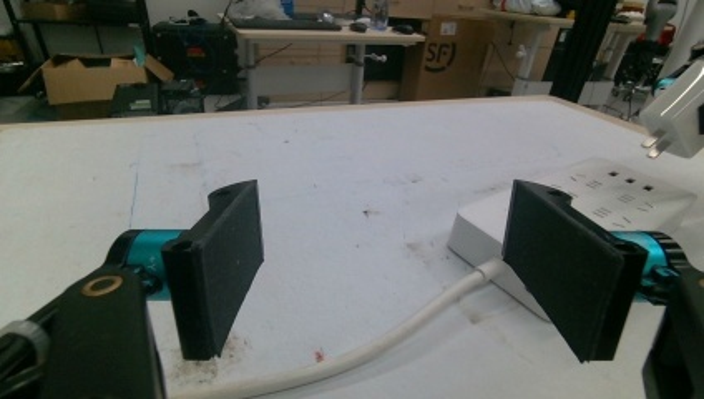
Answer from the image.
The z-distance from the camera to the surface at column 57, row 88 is 6 feet.
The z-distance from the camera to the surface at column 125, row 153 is 1 foot.
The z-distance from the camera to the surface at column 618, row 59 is 8 feet.
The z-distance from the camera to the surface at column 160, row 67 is 8 feet.
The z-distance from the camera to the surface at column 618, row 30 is 7 feet.
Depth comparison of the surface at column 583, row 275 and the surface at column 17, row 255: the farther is the surface at column 17, row 255.
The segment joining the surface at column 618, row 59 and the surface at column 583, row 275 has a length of 10 feet.
